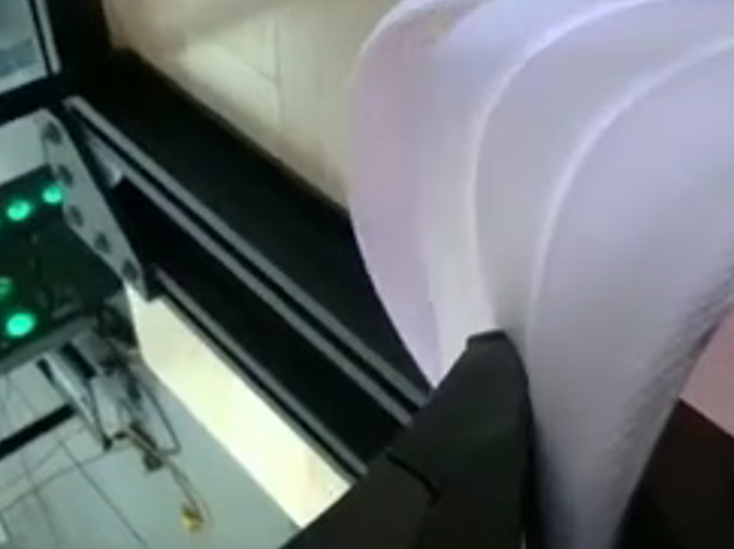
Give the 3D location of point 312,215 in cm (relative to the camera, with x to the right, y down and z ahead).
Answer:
(-1.6, -1.8, 29.3)

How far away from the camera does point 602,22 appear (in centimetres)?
11.2

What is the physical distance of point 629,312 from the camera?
7.8 cm

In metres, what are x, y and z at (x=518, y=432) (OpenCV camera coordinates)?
(0.013, 0.013, 0.084)

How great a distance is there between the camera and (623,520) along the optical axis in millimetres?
71

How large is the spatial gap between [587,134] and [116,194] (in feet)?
0.935

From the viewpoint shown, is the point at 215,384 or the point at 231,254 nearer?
the point at 231,254

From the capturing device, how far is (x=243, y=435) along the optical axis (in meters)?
0.406

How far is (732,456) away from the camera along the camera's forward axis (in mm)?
76

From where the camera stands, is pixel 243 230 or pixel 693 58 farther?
pixel 243 230

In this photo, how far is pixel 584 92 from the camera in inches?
4.01

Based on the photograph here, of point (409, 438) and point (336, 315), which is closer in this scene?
point (409, 438)

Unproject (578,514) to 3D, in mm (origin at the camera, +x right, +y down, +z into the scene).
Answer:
(17, 19, 79)

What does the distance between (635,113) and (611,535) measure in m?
0.041

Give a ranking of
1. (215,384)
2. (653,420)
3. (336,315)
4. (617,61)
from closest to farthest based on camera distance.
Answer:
1. (653,420)
2. (617,61)
3. (336,315)
4. (215,384)

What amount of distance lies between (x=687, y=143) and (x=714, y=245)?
0.049 ft

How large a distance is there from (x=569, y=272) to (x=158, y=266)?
29.1cm

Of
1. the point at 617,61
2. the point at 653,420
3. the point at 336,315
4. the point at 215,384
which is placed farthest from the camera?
the point at 215,384

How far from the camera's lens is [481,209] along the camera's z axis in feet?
0.376

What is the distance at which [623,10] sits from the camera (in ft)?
0.367

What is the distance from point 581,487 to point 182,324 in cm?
29.9

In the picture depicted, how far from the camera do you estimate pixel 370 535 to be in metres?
0.065

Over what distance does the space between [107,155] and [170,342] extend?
0.103 metres
